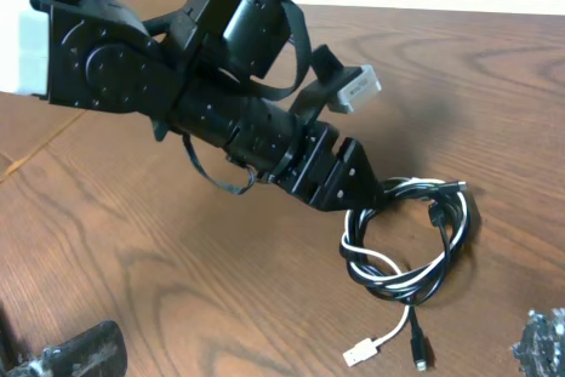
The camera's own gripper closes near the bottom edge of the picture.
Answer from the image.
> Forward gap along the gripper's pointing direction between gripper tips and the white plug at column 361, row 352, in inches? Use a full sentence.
Counting only the direction the gripper points, the white plug at column 361, row 352 is ahead of the jaw tips by 7.0 inches.
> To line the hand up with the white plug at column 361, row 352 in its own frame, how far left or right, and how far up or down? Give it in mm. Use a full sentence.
The alignment correction needed for the white plug at column 361, row 352 in the gripper frame is 39 millimeters to the right and 167 millimeters down.
